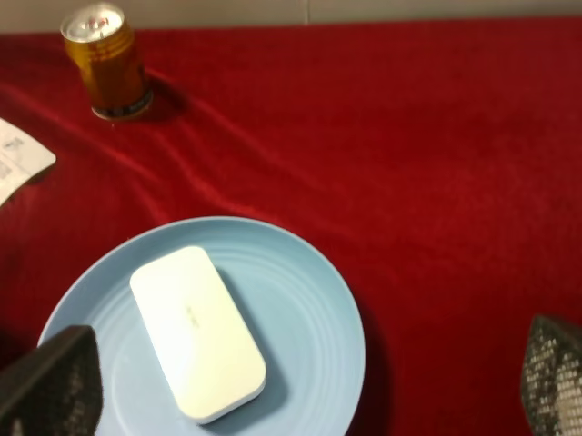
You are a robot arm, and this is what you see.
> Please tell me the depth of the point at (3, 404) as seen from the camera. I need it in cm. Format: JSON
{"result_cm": 8.7}
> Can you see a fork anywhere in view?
No, there is no fork in view.
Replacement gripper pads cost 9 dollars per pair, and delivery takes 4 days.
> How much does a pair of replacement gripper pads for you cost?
A pair of replacement gripper pads costs 9 dollars.
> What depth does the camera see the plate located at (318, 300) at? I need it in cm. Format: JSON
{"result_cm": 40.8}
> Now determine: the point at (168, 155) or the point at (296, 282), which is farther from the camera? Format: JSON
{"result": "point at (168, 155)"}
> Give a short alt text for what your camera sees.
White block on a plate, with a can behind
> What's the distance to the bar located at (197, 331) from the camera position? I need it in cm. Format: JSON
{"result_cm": 38.3}
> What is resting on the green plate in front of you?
The plate is light blue, not green, and a white rectangular object with rounded corners is on it.
